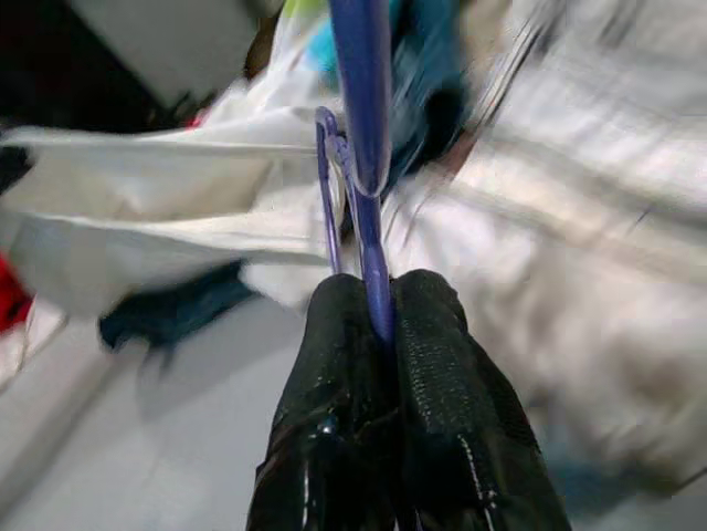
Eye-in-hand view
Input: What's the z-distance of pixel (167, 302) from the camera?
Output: 33.2 centimetres
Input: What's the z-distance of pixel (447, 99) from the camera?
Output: 23.0 centimetres
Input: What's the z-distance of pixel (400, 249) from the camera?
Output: 23.0 centimetres
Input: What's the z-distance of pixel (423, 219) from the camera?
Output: 23.3 centimetres
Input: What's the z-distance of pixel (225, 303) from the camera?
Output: 32.6 centimetres
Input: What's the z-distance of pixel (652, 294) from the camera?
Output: 14.3 centimetres
